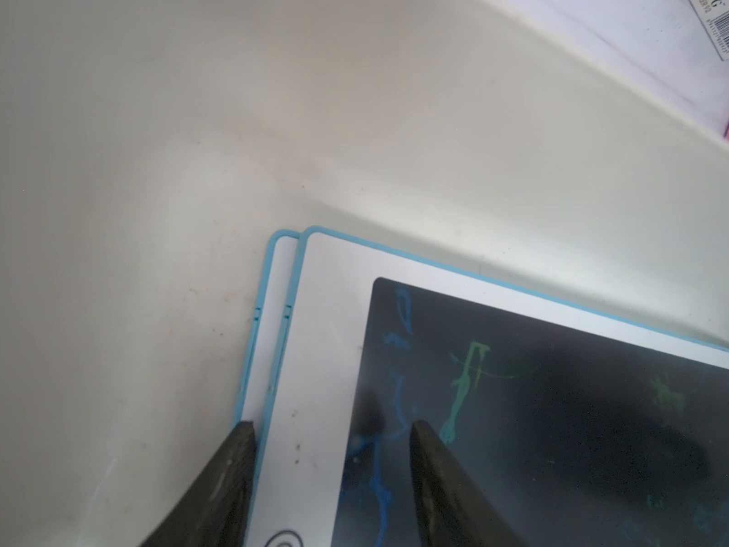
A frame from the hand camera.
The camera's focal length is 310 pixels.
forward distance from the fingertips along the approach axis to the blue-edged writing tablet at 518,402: 23 mm
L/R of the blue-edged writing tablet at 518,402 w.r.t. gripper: Right
